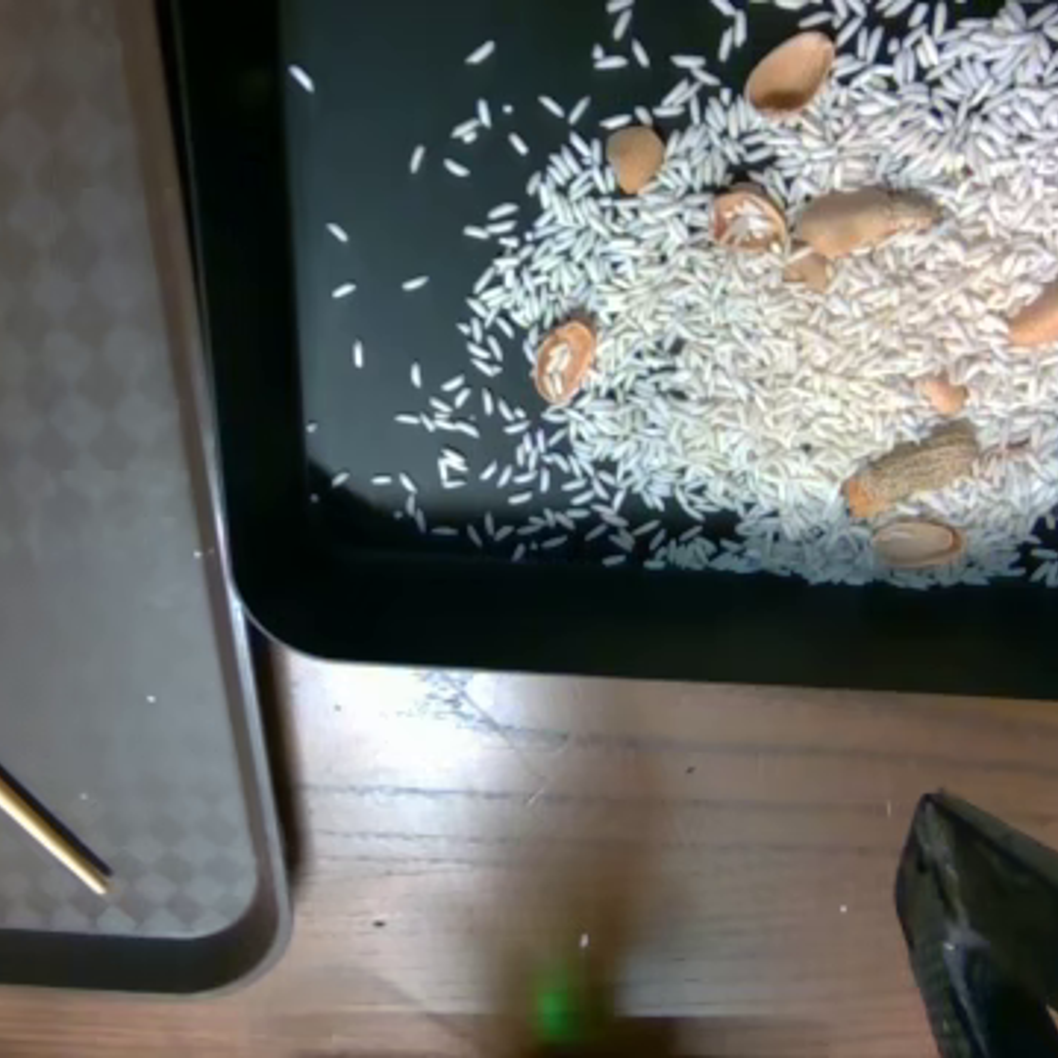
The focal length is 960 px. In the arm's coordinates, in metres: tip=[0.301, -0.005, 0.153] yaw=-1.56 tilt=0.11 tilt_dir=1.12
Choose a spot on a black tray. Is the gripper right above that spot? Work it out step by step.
Black tray: at (371, 592)
Going straight down, the gripper lands at: (482, 427)
Offset right in the image ≈ -0.028 m
Offset up in the image ≈ -0.045 m
Image right, in the arm's axes = (cos(yaw), sin(yaw)) = (cos(-1.56), sin(-1.56)) = (0.011, -1.000)
Image up, in the arm's axes = (-sin(yaw), cos(yaw)) = (1.000, 0.011)
Move = offset right × image right + offset up × image up = -0.028 × (0.011, -1.000) + (-0.045) × (1.000, 0.011) = (-0.045, 0.028) m
Goal = tip + move = (0.301, -0.005) + (-0.045, 0.028) = (0.256, 0.023) m
Distance to move = √((-0.045)² + 0.028²) = 0.053 m
Lined up (within 0.02 m)? 0.053 ≥ 0.02, so no
